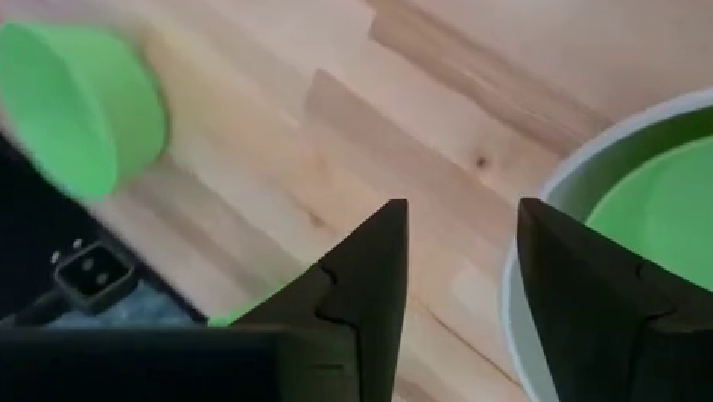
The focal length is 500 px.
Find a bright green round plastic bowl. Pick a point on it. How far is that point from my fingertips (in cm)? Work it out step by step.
Where the fingertips would meet: at (473, 227), depth: about 10.9 cm
Bright green round plastic bowl: at (108, 121), depth: about 27.5 cm
Forward = object depth - fingertip depth = 27.5 - 10.9 = 16.6 cm
Right of the fingertips: about -18.6 cm
Down from the fingertips: about -3.0 cm
Straight-line distance = sqrt(forward^2 + right^2 + down^2) = sqrt(16.6^2 + (-18.6)^2 + (-3.0)^2) = 25.1 cm
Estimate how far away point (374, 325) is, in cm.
6.7
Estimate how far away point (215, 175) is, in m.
0.324
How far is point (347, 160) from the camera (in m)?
0.261
